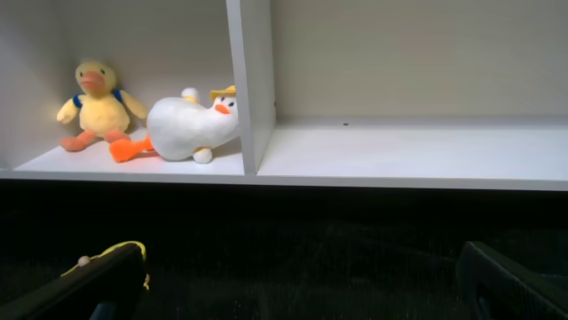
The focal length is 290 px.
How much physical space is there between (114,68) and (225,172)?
283 mm

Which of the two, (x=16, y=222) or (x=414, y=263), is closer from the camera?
(x=414, y=263)

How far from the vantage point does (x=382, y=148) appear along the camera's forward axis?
372mm

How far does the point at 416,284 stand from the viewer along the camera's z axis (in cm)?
29.2

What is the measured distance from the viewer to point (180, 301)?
0.287 m

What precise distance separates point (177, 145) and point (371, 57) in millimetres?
312

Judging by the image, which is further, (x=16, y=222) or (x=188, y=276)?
(x=16, y=222)

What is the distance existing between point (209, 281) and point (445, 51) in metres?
0.453

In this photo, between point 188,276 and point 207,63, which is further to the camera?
point 207,63

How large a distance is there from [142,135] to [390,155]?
0.355 metres

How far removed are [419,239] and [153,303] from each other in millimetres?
301

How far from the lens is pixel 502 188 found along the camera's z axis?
29.9cm

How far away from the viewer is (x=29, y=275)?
32.6 centimetres

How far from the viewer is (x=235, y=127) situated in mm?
337

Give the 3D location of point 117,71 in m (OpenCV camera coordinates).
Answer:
(-0.260, -0.143, 0.455)

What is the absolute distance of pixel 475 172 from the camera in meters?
0.310

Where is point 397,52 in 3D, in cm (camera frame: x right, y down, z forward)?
(17.3, -16.6, 43.8)

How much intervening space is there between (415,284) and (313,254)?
0.357ft

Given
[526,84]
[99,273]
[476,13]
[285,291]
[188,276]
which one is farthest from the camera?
[526,84]

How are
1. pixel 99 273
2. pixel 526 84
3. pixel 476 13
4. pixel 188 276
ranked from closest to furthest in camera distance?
pixel 99 273
pixel 188 276
pixel 476 13
pixel 526 84

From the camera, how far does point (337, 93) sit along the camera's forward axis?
47.2 centimetres

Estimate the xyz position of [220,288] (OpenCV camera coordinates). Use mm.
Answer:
(-64, 129, 298)

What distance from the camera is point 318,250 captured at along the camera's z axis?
339mm
